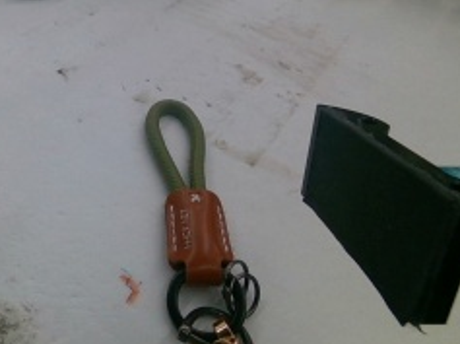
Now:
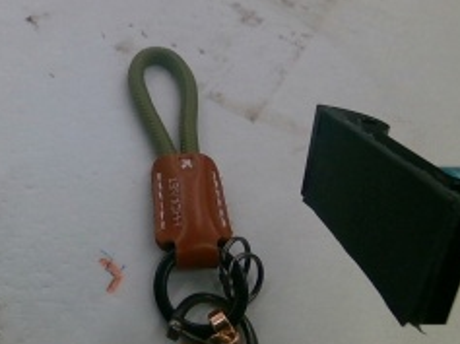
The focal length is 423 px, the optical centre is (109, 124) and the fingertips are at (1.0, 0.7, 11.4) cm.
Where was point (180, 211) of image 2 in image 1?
[189, 237]
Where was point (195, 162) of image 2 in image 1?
[202, 197]
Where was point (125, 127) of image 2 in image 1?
[142, 166]
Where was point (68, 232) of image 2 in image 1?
[94, 252]
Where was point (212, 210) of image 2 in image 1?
[216, 238]
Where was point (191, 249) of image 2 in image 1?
[198, 269]
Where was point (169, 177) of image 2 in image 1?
[181, 209]
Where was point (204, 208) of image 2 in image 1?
[210, 236]
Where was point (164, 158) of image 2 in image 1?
[176, 192]
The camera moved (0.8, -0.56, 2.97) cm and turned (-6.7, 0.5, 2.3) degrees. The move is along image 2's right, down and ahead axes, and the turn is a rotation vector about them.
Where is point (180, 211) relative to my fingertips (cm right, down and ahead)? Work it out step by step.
Same point in image 1: (189, 237)
Lens distortion: small
With the camera's turn undone = (189, 237) rotated by (6.7, -0.5, -2.3) degrees = (187, 182)
Disparity in y = 182 - 211 = -29 px
Pixels from centre = 182 - 124 = 58 px
Depth = (focal length * move down - pixels from centre * move ahead) / disparity = (423 * (-0.56) - 58 * 2.97) / (-29) = (-236.88 - 172.26) / (-29) = -409.14 / (-29) = 14.1 cm
Right of the camera = (x - centre x) * depth / focal length = (180 - 109) * 14.1 / 423 = 2.4 cm
Down from the camera = (y - centre y) * depth / focal length = (211 - 124) * 14.1 / 423 = 2.9 cm
From the fingertips = (right, down, depth) - fingertips = (2.4, 2.9, 14.1) - (1.0, 0.7, 11.4) = (1.4, 2.2, 2.7) cm
Would the fingertips close on that exact spot? no
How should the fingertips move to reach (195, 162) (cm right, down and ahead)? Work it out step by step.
Same point in image 1: (202, 197)
Lens distortion: small
With the camera's turn undone = (202, 197) rotated by (6.7, -0.5, -2.3) degrees = (199, 143)
Disparity in y = 143 - 162 = -19 px
Pixels from centre = 143 - 124 = 19 px
Depth = (focal length * move down - pixels from centre * move ahead) / disparity = (423 * (-0.56) - 19 * 2.97) / (-19) = (-236.88 - 56.43) / (-19) = -293.31 / (-19) = 15.4 cm
Right of the camera = (x - centre x) * depth / focal length = (195 - 109) * 15.4 / 423 = 3.1 cm
Down from the camera = (y - centre y) * depth / focal length = (162 - 124) * 15.4 / 423 = 1.4 cm
From the fingertips = (right, down, depth) - fingertips = (3.1, 1.4, 15.4) - (1.0, 0.7, 11.4) = (2.1, 0.7, 4.0) cm
Would the fingertips close on that exact spot? no
